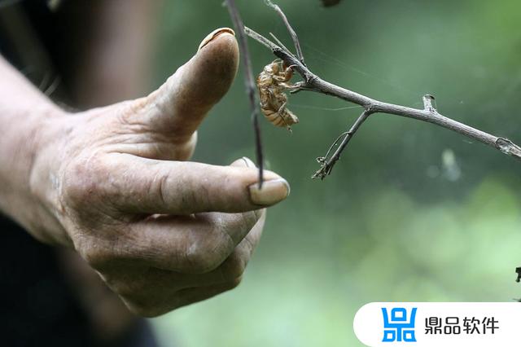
**Question:** Does the cicada shell measure wider than 3 cm across?
**Answer:** no

